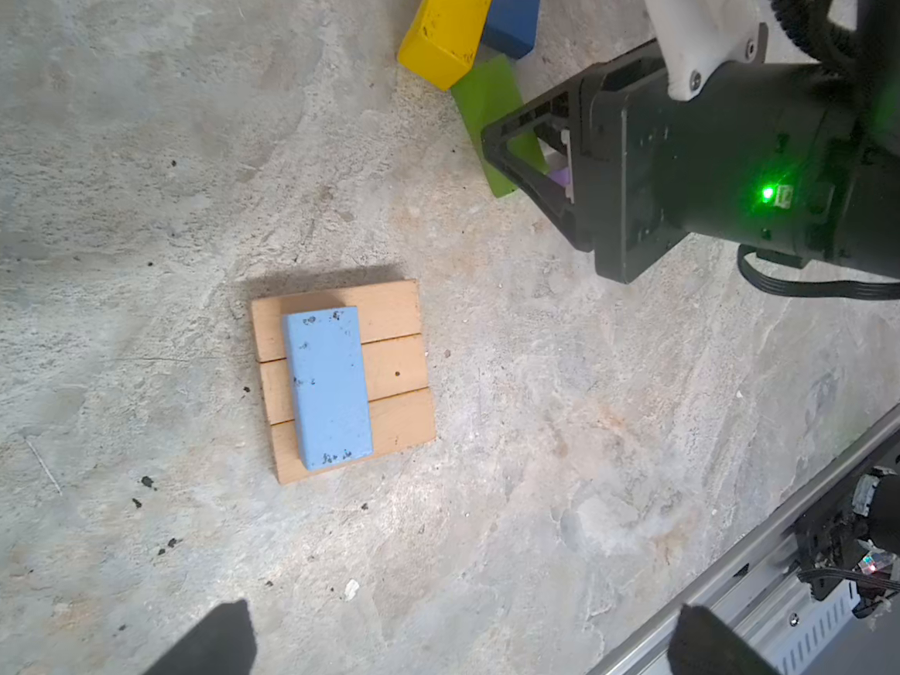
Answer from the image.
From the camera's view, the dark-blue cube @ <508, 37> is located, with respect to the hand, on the right.
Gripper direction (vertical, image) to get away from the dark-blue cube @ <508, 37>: down.
